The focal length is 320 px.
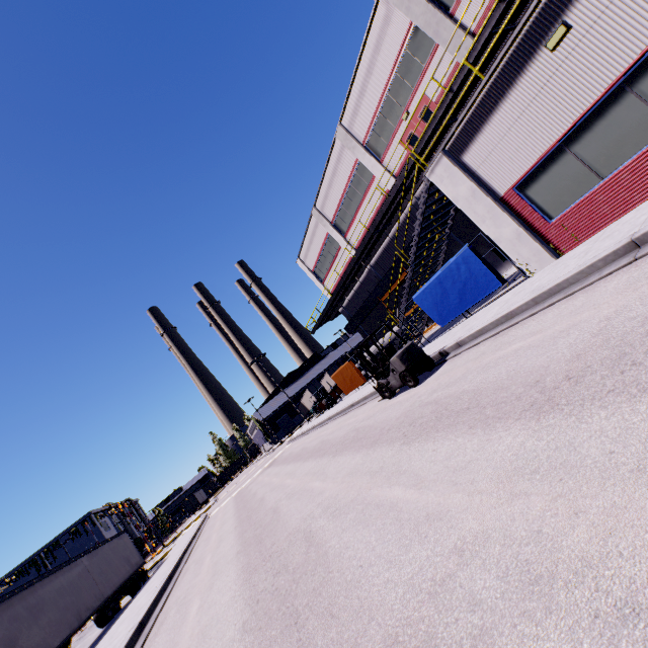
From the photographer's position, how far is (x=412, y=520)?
369cm

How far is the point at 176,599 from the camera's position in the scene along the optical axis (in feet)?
31.7

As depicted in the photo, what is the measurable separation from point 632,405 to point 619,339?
141 centimetres

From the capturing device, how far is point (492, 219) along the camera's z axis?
10438 mm

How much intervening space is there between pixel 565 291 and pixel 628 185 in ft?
12.2

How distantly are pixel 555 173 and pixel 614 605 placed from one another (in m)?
10.4

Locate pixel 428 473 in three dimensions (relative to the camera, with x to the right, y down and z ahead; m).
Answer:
(1.43, 2.04, 4.42)

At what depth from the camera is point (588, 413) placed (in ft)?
9.90

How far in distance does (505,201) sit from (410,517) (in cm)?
990

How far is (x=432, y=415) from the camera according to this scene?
6484 millimetres

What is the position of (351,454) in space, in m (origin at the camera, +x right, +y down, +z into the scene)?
(0.77, 3.59, 8.93)

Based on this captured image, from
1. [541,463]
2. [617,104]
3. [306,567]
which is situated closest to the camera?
[541,463]

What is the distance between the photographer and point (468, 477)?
3609mm

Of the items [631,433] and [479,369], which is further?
[479,369]

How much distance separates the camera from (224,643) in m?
4.62

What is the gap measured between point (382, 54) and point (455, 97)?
6356 mm

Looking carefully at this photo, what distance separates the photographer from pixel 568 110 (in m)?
7.92

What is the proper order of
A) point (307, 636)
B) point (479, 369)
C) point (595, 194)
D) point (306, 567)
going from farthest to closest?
point (595, 194)
point (479, 369)
point (306, 567)
point (307, 636)

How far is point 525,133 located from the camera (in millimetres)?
8773

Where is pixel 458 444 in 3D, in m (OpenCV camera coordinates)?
(1.86, 1.68, 4.50)

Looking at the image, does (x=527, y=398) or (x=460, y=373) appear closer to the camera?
(x=527, y=398)

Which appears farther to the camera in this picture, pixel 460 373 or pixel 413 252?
pixel 413 252

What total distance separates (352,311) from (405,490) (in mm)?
30535
